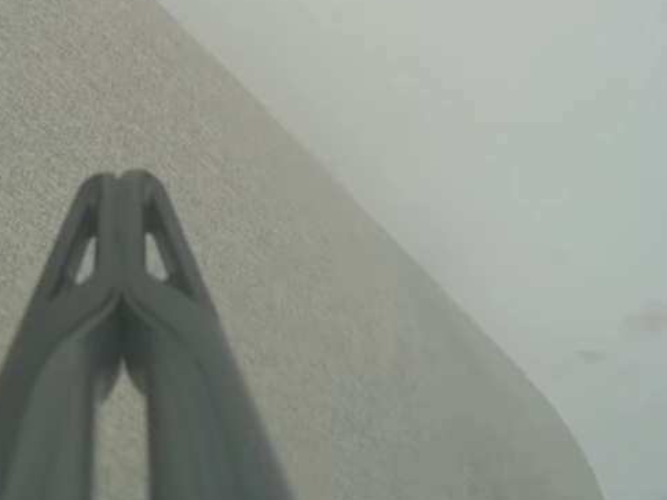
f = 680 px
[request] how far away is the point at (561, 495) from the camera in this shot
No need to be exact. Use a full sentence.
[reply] The range from the camera to the point at (561, 495) is 56 cm.
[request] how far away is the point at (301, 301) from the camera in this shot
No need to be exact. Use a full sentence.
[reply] The range from the camera to the point at (301, 301) is 35 cm.
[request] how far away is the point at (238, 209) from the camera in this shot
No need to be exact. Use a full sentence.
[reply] The range from the camera to the point at (238, 209) is 34 cm.
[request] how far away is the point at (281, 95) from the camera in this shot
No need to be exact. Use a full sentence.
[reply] The range from the camera to the point at (281, 95) is 69 cm.
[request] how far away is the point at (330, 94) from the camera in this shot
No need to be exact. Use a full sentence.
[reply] The range from the camera to the point at (330, 94) is 70 cm.
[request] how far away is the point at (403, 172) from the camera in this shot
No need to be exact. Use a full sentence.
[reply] The range from the camera to the point at (403, 172) is 78 cm.
